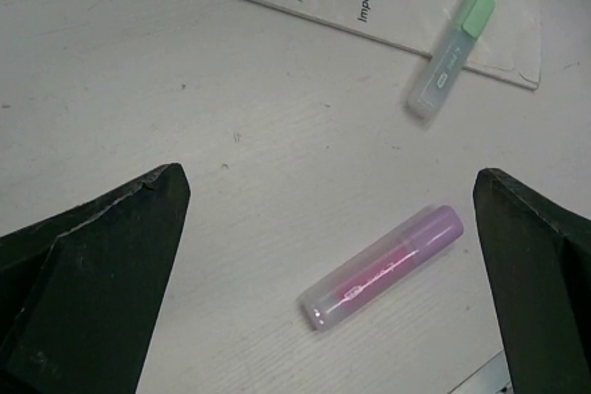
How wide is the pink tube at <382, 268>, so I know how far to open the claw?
Approx. 2.7 centimetres
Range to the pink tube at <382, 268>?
Approx. 32.5 centimetres
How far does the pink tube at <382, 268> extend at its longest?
Approx. 11.9 centimetres
